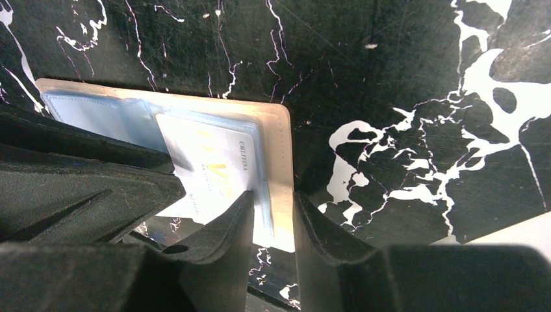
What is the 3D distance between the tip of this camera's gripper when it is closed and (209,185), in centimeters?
3.8

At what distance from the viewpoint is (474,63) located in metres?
0.08

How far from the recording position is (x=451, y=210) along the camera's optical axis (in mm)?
118

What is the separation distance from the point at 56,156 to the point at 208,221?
10.0 centimetres

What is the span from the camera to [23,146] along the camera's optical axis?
12.0 centimetres

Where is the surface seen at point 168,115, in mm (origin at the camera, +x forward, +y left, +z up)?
(138, 53, 21)

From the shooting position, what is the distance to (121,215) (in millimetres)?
135

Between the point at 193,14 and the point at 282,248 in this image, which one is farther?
the point at 282,248

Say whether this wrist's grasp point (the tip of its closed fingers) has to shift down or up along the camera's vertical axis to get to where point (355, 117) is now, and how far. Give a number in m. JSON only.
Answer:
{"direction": "up", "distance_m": 0.035}

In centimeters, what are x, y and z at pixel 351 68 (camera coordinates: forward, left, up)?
(9.5, -2.6, 3.1)

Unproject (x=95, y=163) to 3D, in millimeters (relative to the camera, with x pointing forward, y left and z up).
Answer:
(121, 78, -2)

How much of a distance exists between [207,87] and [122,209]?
2.80 inches

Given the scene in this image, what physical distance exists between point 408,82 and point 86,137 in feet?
0.47

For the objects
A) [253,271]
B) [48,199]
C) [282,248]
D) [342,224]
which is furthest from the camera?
[253,271]

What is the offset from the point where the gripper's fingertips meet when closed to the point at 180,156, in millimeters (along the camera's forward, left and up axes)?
(5, 50, 20)

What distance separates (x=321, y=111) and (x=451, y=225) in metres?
0.08

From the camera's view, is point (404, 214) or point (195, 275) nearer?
point (195, 275)

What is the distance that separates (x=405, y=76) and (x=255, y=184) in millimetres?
87

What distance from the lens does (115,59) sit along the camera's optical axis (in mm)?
134

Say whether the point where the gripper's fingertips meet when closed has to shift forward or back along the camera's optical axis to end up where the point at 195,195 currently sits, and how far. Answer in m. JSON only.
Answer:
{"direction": "forward", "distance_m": 0.026}

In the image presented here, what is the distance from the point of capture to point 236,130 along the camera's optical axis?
0.417 feet

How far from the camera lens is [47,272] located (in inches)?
1.23

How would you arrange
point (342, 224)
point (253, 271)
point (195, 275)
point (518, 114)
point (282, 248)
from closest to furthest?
point (195, 275) → point (518, 114) → point (342, 224) → point (282, 248) → point (253, 271)

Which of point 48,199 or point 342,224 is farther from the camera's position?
point 342,224

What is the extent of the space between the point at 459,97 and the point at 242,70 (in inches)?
3.02

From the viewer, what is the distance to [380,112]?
4.00 inches

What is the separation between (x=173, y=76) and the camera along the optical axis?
0.419 feet
